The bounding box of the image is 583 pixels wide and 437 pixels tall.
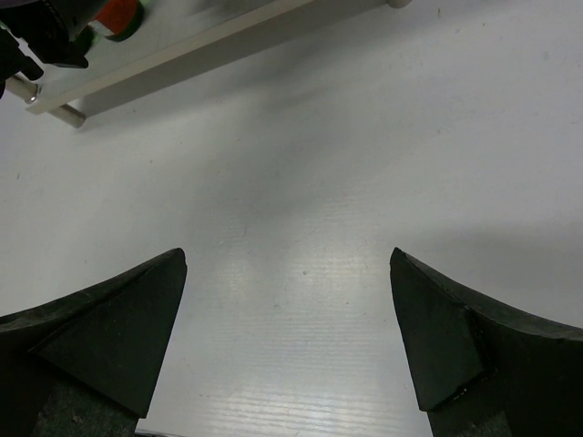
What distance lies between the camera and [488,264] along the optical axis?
0.249 metres

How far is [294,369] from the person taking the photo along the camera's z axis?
28.4 centimetres

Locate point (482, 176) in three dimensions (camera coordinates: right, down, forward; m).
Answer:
(0.138, -0.031, 0.268)

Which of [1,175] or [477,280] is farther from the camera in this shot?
[1,175]

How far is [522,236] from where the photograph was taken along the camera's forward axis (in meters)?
0.246

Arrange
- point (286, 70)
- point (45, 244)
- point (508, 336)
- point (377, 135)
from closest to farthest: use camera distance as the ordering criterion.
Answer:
point (508, 336) → point (377, 135) → point (286, 70) → point (45, 244)

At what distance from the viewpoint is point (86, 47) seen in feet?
1.427

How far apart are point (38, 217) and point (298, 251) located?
39.9 centimetres

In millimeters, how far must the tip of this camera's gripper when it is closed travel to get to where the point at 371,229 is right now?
156

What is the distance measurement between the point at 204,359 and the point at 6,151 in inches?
20.66

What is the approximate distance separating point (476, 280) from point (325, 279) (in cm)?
11.3

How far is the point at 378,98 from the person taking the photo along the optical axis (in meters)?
0.325

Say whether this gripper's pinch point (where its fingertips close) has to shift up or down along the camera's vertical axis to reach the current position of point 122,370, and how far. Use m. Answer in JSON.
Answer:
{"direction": "down", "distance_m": 0.024}

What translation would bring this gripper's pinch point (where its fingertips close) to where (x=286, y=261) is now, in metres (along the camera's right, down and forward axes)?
(-0.006, 0.021, 0.165)

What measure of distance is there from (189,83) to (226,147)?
0.398 ft

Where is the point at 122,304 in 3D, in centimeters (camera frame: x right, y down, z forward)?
(-4.9, 2.4, 9.8)

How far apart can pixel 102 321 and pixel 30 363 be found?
2.3cm

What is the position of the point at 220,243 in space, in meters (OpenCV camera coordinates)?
(-0.076, 0.026, 0.349)

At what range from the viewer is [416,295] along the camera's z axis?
11.6 cm

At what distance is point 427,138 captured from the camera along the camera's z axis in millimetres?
295

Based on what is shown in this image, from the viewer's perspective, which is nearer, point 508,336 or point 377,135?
point 508,336

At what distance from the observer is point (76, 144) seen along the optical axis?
50.1cm

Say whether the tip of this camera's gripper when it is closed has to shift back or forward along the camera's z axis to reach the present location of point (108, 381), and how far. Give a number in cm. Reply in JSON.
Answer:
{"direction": "back", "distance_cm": 5.8}

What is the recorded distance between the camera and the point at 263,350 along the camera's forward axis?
0.979 feet

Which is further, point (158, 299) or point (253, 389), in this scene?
point (253, 389)

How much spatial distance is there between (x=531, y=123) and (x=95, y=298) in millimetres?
299

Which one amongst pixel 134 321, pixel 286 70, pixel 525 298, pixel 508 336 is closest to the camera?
pixel 508 336
